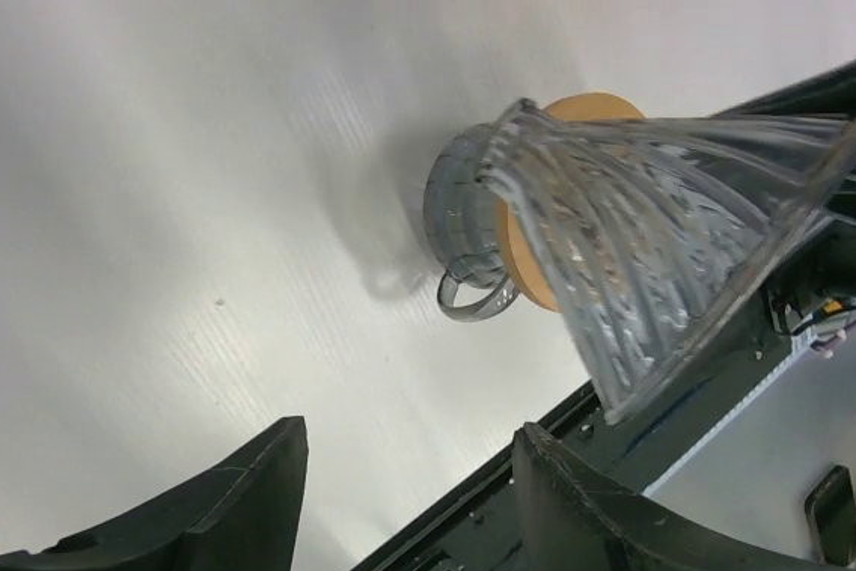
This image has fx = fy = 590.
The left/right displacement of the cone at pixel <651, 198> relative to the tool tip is 6.3 cm right.
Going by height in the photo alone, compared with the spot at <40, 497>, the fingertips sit higher.
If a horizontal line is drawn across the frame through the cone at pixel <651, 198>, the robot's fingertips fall below it.
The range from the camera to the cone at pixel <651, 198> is 15.1 cm.
